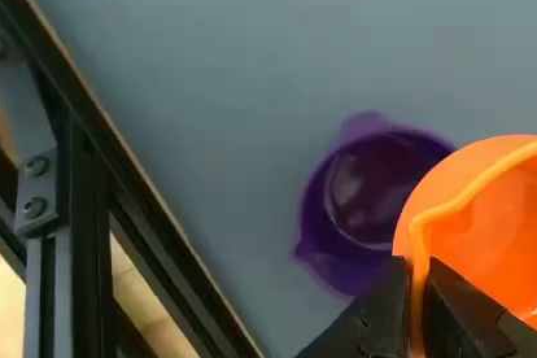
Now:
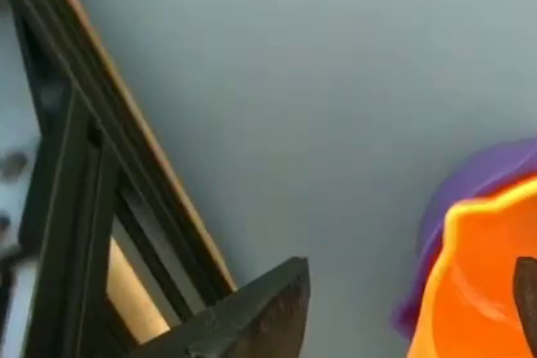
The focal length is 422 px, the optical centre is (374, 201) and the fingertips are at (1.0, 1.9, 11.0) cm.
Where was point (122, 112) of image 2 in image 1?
[105, 129]
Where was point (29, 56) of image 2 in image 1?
[42, 94]
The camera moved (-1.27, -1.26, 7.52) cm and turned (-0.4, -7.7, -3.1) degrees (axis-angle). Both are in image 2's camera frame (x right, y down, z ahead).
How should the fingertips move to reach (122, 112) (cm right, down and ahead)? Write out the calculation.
Same point in image 1: (105, 129)
Lens distortion: small
Without the rotation = (105, 129) rotated by (0.4, 7.7, 3.1) degrees = (183, 119)
Disparity in x = 183 - 122 = 61 px
Pixels from centre = 183 - 374 = -191 px
Depth = (focal length * move right - pixels from centre * move ahead) / disparity = (422 * (-1.27) - (-191) * 7.52) / 61 = (-535.94 - (-1436.32)) / 61 = 900.38 / 61 = 14.8 cm
Right of the camera ≈ -9.0 cm
Down from the camera ≈ -3.2 cm
Offset = (right, down, depth) - fingertips = (-9.0, -3.2, 14.8) - (1.0, 1.9, 11.0) = (-10.0, -5.1, 3.8) cm
Is that point where the fingertips would close? no
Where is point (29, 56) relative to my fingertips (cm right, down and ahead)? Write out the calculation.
Same point in image 1: (42, 94)
Lens distortion: small
Without the rotation = (42, 94) rotated by (0.4, 7.7, 3.1) degrees = (131, 85)
Disparity in x = 131 - 29 = 102 px
Pixels from centre = 131 - 374 = -243 px
Depth = (focal length * move right - pixels from centre * move ahead) / disparity = (422 * (-1.27) - (-243) * 7.52) / 102 = (-535.94 - (-1827.36)) / 102 = 1291.42 / 102 = 12.7 cm
Right of the camera ≈ -10.6 cm
Down from the camera ≈ -4.4 cm
Offset = (right, down, depth) - fingertips = (-10.6, -4.4, 12.7) - (1.0, 1.9, 11.0) = (-11.6, -6.3, 1.7) cm
Is that point where the fingertips would close? no
